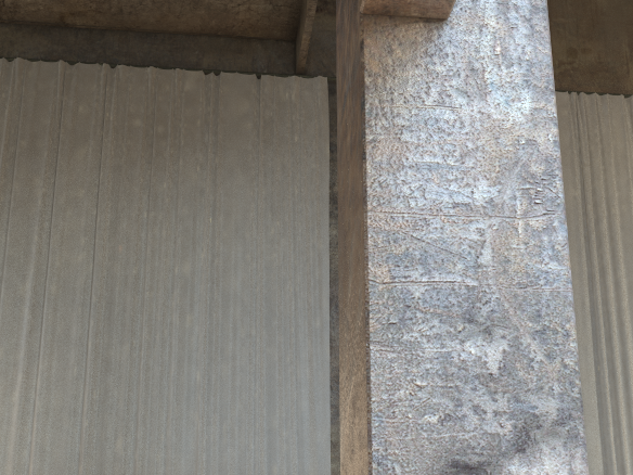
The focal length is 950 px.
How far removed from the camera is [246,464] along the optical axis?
1121 cm

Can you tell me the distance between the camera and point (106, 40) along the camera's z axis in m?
13.6

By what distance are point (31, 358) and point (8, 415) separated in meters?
0.77

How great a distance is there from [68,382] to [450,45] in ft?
29.0

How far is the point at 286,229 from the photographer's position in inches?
494

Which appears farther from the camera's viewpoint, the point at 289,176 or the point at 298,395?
the point at 289,176

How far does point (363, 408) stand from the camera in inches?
123

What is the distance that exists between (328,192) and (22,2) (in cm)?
486

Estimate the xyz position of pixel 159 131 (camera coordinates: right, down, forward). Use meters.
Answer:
(-2.10, -1.40, 12.94)

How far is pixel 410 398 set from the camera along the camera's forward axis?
308 centimetres

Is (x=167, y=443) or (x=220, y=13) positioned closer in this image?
(x=167, y=443)

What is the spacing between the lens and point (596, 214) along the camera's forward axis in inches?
522

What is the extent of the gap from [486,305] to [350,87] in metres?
1.09

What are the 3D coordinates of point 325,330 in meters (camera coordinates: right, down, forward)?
(0.12, 1.18, 12.11)

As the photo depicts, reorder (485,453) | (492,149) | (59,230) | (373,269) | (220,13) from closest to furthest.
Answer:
(485,453) → (373,269) → (492,149) → (59,230) → (220,13)

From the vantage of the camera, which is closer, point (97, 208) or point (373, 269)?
point (373, 269)

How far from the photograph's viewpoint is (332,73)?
13.8 m

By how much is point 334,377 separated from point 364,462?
9022 millimetres

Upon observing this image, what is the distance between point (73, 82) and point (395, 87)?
1030 centimetres

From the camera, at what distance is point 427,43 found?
365cm

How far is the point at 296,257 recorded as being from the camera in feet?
40.8

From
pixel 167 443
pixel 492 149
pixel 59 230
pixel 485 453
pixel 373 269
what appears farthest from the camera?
pixel 59 230

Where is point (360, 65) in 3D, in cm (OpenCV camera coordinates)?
(16, -62, 360)
